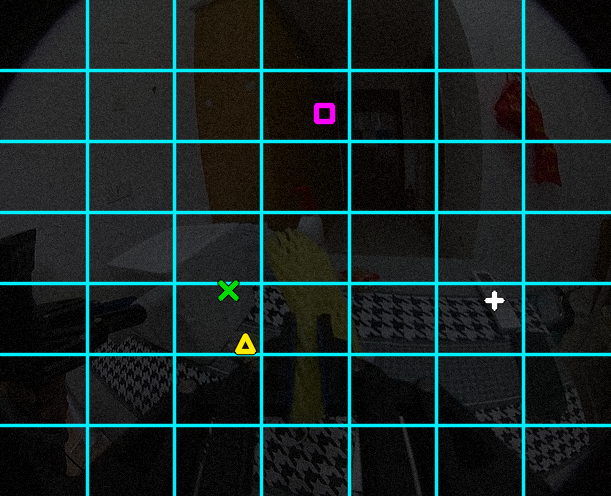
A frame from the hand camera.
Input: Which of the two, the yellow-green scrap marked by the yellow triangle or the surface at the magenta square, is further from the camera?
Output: The surface at the magenta square
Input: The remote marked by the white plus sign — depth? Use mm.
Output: ~317 millimeters
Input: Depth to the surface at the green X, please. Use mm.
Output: ~348 millimeters
